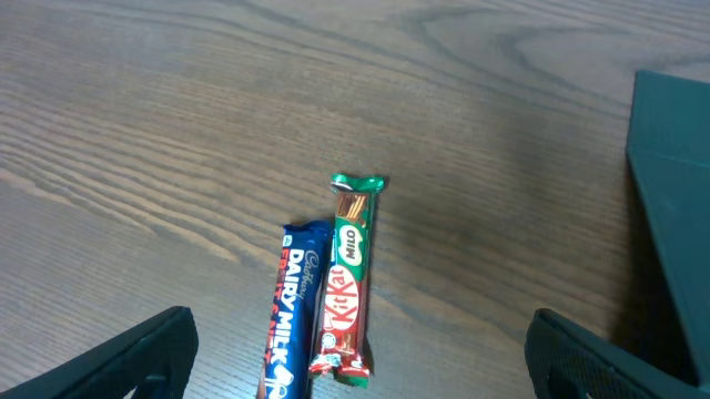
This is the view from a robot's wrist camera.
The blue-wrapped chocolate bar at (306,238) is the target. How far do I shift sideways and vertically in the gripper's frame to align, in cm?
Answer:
left by 3.5 cm / down by 6.2 cm
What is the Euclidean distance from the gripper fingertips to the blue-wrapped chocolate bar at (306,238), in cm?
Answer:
about 16.0 cm
